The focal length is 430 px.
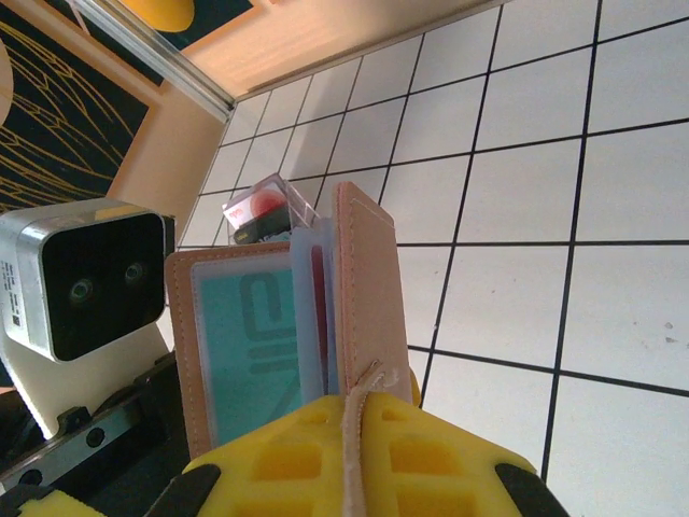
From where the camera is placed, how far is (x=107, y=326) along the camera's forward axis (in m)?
0.139

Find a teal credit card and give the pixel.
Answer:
[247,346]

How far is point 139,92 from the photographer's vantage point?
75.1 cm

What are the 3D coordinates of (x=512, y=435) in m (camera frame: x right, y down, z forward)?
(0.120, 0.123, 0.301)

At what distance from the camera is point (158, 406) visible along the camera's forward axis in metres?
0.149

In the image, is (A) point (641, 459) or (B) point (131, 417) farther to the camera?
(A) point (641, 459)

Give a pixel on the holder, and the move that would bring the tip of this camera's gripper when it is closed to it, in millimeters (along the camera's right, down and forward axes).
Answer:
(366, 280), offset (3, -30, 2)

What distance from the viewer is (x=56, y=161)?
659 mm

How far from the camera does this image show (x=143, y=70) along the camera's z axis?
75.6cm

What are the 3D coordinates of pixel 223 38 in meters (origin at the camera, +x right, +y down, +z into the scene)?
(-0.202, -0.375, 0.705)

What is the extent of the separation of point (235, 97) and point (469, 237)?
65.1 cm

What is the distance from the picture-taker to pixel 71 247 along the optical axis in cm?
12.3

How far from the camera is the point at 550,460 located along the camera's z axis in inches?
11.08

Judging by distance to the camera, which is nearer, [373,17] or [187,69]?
[373,17]

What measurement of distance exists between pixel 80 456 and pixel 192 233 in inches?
23.96

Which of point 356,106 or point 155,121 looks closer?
point 356,106

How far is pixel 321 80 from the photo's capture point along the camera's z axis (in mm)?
648

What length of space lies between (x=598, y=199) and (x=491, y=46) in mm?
231

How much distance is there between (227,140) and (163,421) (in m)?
0.686
